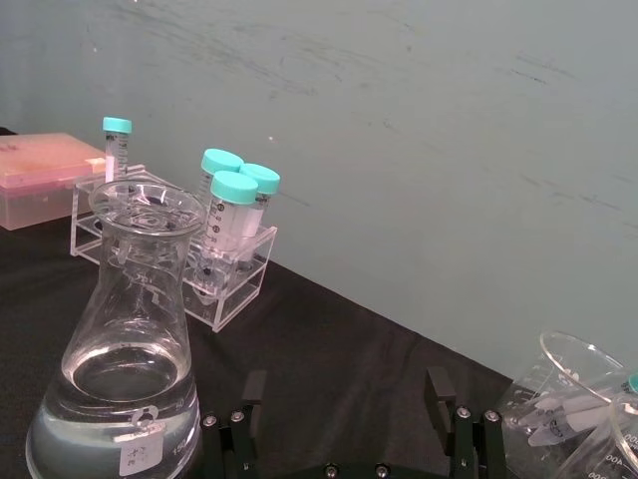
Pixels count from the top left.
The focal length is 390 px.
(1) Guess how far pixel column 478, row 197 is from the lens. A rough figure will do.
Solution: 62 cm.
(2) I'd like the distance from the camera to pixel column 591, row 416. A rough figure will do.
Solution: 25 cm, roughly.
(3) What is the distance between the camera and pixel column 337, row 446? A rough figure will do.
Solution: It's roughly 28 cm from the lens.
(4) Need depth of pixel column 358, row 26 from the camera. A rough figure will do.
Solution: Roughly 60 cm.
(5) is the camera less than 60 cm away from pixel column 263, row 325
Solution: yes
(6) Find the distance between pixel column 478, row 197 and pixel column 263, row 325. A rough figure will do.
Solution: They're about 43 cm apart.
